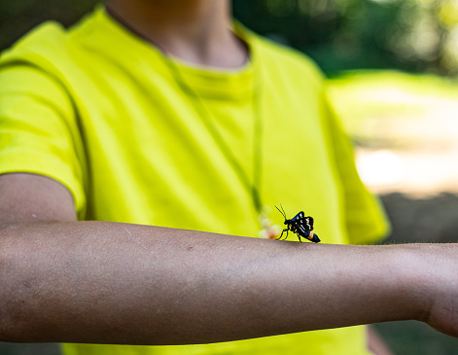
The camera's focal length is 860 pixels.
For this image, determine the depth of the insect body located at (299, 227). 0.432 meters
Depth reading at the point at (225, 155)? 0.542 meters
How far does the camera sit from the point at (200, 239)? 0.402 meters
